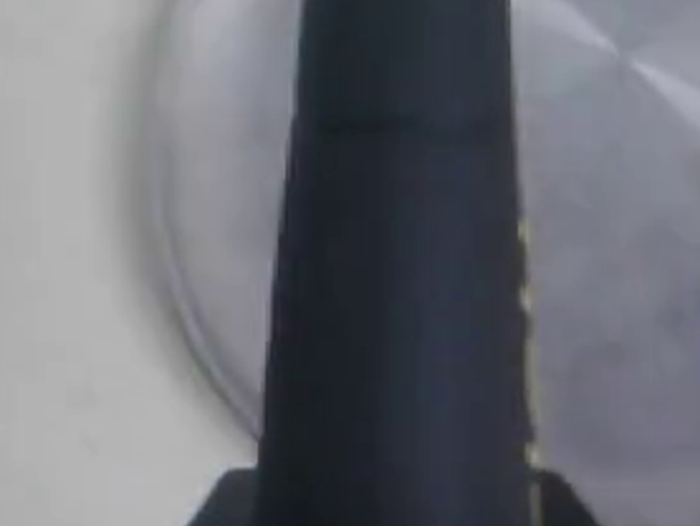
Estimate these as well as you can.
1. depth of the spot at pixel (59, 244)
36.3 cm
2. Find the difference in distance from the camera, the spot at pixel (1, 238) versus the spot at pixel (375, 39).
27.3 cm
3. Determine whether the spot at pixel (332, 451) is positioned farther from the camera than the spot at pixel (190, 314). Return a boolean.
false
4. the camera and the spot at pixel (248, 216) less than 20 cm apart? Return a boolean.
false
